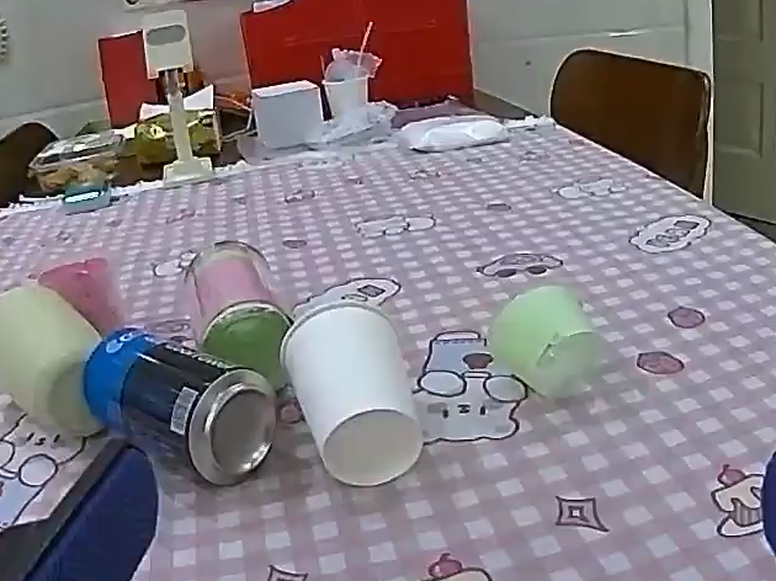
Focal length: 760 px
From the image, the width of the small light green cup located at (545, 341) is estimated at 56 mm.
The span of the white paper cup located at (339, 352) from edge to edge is 60 mm.
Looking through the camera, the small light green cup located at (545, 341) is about 423 mm away.
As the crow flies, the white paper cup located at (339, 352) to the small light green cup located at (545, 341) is 115 mm.
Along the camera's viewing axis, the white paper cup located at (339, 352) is 399 mm out.
